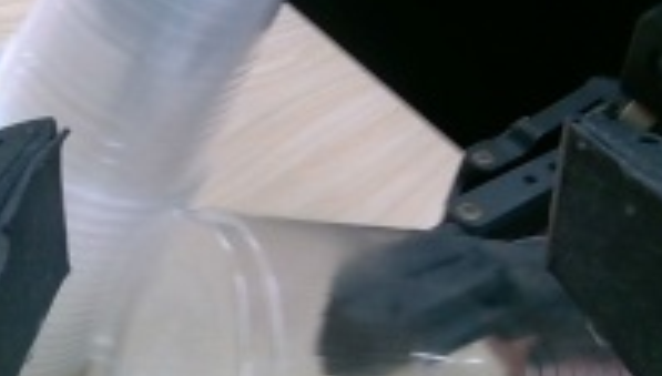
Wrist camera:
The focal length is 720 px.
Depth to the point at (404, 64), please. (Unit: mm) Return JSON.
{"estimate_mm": 1218}

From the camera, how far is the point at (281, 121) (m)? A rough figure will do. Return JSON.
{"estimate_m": 0.46}

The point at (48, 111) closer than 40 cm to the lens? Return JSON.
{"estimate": true}

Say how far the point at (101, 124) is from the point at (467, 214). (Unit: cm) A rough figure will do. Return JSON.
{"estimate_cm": 9}

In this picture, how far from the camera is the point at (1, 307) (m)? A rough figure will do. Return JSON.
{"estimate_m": 0.07}

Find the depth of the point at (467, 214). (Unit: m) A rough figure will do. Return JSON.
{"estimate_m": 0.19}

